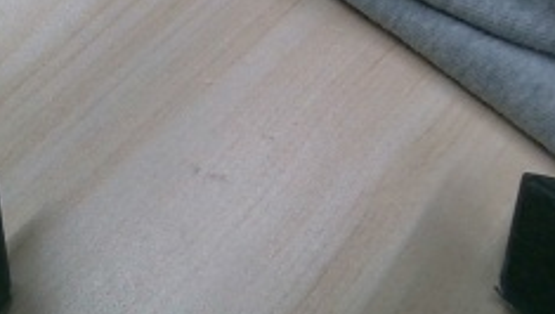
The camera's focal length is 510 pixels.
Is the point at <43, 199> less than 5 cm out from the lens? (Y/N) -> N
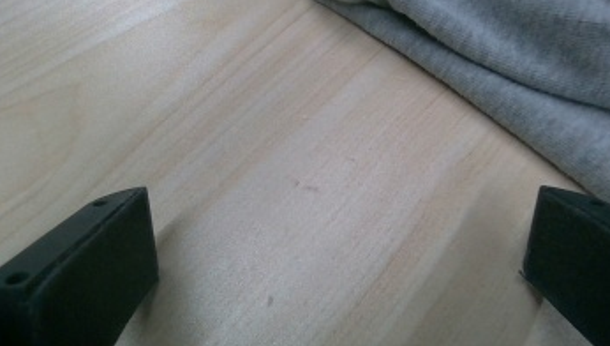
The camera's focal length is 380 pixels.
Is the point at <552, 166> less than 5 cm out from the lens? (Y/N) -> N
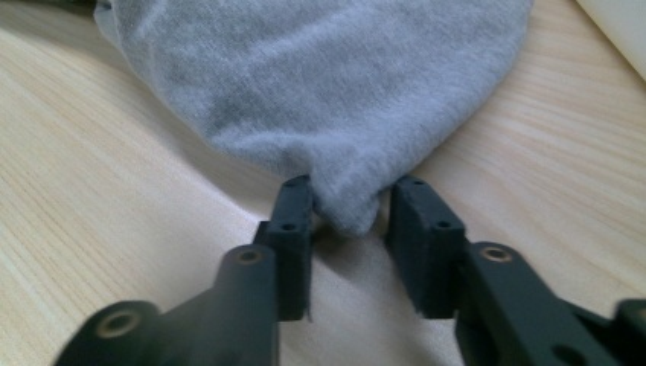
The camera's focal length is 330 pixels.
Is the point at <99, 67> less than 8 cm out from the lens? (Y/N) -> N
